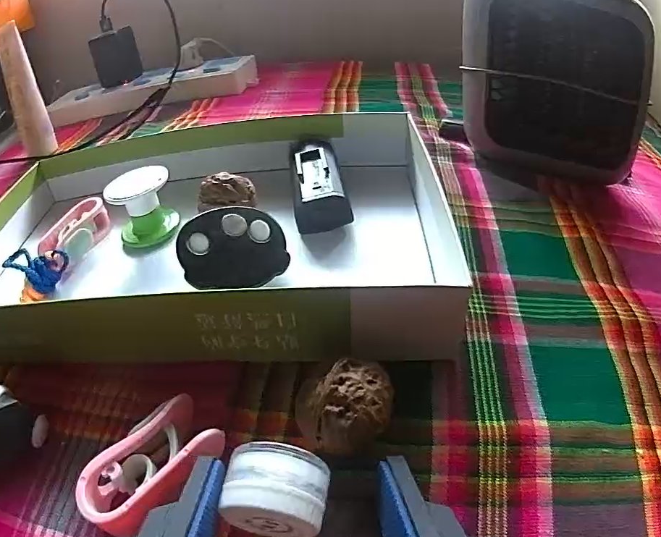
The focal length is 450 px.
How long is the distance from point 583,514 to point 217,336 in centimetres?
13.4

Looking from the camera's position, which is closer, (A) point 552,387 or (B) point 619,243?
(A) point 552,387

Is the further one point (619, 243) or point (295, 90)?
point (295, 90)

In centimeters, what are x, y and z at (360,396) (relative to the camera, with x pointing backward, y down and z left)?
(-11.7, 3.4, -0.8)

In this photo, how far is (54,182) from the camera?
0.857 feet

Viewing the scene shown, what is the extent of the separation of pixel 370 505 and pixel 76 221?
21.1 centimetres

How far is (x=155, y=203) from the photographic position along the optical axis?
0.692 feet

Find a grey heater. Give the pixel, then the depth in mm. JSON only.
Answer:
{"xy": [560, 74], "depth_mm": 214}

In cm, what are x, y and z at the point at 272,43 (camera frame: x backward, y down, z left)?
(-53.4, -30.1, 6.9)

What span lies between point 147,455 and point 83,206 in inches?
6.68

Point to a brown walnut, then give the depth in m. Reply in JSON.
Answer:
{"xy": [345, 403], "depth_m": 0.117}

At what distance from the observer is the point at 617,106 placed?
210mm

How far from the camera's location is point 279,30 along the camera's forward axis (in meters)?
0.52

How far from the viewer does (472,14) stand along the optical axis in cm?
22.3

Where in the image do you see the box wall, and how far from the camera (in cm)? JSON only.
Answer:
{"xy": [126, 326], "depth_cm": 14.5}

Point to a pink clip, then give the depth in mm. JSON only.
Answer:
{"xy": [140, 472], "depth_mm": 111}

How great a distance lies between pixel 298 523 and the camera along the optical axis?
0.308 ft

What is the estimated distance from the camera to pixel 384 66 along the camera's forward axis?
1.564ft

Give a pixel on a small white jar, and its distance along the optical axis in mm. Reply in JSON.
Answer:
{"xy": [273, 497], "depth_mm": 93}

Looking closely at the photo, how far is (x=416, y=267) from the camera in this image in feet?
0.62

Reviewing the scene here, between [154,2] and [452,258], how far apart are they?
57.3cm

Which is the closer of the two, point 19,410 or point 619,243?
point 19,410
